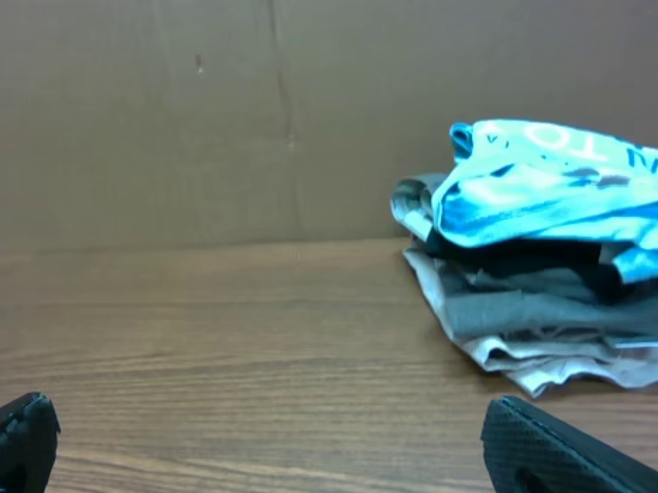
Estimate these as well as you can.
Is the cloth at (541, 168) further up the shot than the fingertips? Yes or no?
yes
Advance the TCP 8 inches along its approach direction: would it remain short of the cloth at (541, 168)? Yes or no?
yes
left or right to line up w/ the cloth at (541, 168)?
right
